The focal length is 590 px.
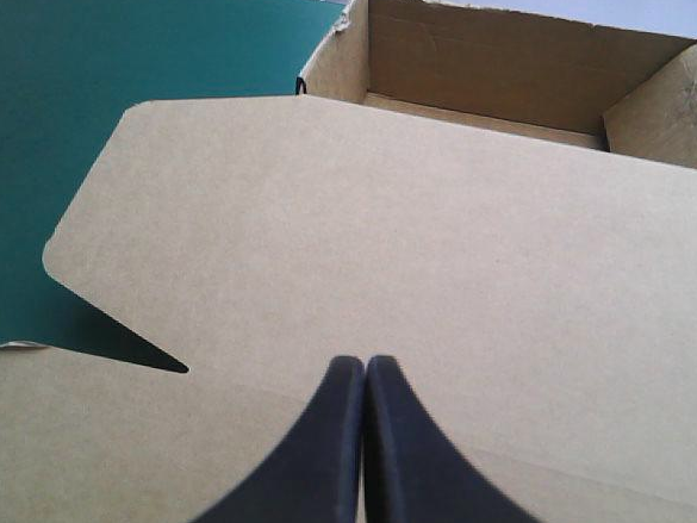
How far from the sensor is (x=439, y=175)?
0.292 meters

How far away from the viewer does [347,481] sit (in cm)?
7.7

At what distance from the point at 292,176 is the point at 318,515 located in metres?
0.244

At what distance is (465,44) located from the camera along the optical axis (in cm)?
50.7

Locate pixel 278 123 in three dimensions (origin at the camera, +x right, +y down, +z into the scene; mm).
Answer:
(-38, -75, 320)

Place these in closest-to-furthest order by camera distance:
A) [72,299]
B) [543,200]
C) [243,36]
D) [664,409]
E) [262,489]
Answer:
[262,489]
[664,409]
[543,200]
[72,299]
[243,36]

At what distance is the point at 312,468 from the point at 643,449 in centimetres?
18.9

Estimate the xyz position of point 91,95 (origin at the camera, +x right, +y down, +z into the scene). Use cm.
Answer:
(-22.5, -14.5, 51.9)

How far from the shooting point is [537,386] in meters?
0.237

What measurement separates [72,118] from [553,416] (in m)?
0.442

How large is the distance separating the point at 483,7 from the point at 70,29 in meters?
0.418

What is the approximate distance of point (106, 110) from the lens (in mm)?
506

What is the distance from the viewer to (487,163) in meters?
0.293

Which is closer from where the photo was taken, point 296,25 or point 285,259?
point 285,259

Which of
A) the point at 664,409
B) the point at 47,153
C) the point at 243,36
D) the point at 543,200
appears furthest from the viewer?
the point at 243,36

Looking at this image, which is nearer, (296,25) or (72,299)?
(72,299)

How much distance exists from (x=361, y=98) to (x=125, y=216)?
11.87 inches

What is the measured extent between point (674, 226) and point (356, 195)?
0.147 metres

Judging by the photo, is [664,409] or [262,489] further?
[664,409]

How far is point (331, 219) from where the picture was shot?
28.4 centimetres

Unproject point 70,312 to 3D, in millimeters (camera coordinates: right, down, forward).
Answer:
(-161, 30, 348)

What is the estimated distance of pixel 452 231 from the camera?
276mm

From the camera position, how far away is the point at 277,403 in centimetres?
24.2
